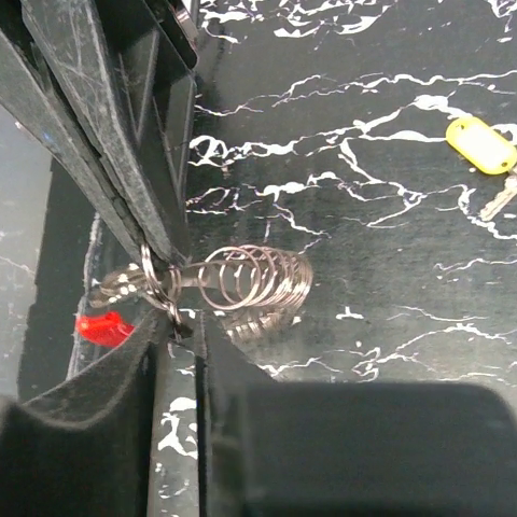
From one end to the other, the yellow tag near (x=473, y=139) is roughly 4.8 cm.
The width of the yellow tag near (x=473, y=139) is 2.4 cm.
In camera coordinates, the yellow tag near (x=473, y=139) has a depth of 30.2 cm.
